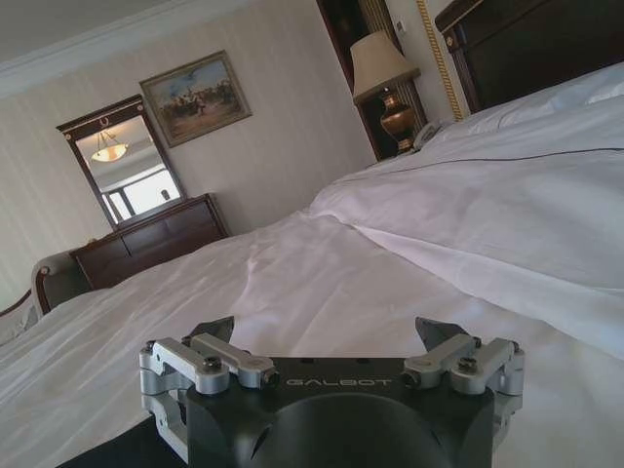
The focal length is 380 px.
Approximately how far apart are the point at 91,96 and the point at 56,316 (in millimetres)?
2534

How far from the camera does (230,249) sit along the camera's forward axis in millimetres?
1288

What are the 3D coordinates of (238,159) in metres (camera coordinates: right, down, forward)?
(-0.621, -0.697, 3.418)

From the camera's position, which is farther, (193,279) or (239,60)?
(239,60)

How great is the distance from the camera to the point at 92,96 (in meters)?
3.155

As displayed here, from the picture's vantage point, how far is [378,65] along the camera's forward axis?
218.4 centimetres

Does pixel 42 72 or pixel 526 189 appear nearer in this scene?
pixel 526 189

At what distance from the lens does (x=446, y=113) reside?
87.60 inches

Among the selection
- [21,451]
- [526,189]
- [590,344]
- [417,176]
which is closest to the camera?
[590,344]

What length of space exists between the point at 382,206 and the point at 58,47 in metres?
3.465

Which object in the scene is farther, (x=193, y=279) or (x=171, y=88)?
(x=171, y=88)

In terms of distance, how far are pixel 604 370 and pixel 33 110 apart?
3915mm

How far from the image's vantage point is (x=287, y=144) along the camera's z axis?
136.61 inches

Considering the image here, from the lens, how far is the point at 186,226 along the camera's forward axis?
2981mm

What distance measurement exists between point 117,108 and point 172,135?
0.474 meters

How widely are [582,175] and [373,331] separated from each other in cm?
22.5

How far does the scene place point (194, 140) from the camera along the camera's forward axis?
333.6 cm

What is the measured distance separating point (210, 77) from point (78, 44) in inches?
41.12

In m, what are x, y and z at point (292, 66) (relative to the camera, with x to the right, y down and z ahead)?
(-0.140, -1.523, 3.395)

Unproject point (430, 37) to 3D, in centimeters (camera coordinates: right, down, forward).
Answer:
(66.4, -108.2, 205.0)

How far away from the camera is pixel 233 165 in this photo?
3.418 meters

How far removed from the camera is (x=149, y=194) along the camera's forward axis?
3308 millimetres

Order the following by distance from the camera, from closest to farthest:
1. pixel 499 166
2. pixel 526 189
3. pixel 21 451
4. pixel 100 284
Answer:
1. pixel 526 189
2. pixel 21 451
3. pixel 499 166
4. pixel 100 284
